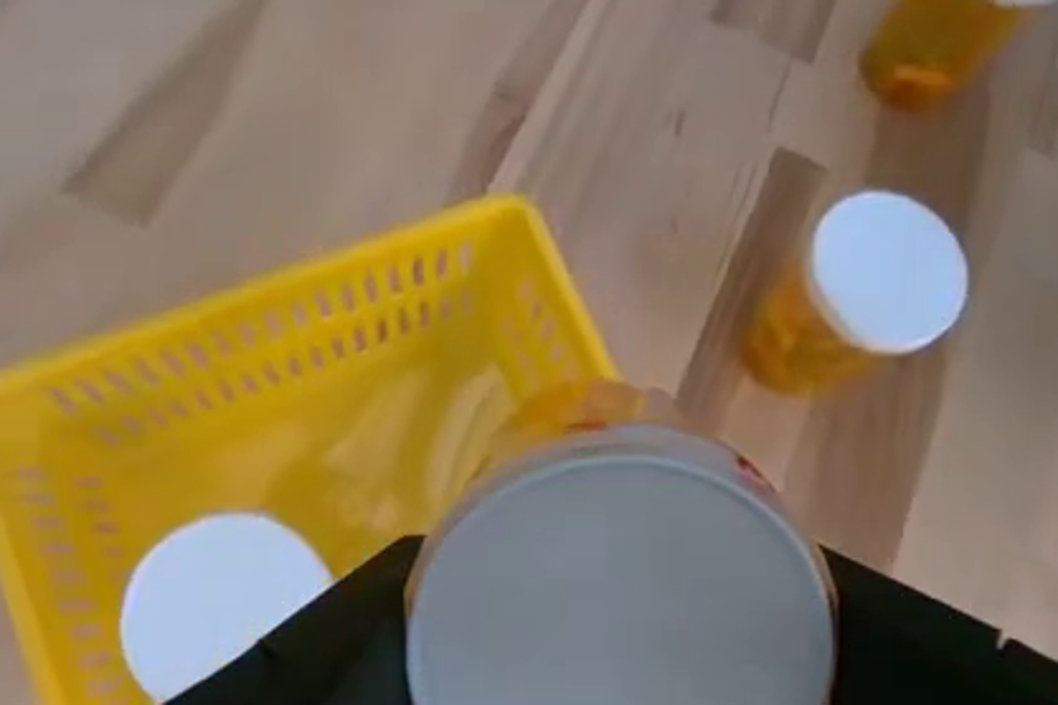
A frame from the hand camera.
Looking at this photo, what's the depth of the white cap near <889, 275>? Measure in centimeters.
Roughly 22.2cm.

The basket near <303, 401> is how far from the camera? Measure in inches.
Roughly 10.1in from the viewpoint.

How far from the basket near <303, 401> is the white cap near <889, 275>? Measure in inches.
Roughly 6.9in.

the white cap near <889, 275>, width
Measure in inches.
Approximately 1.8in.

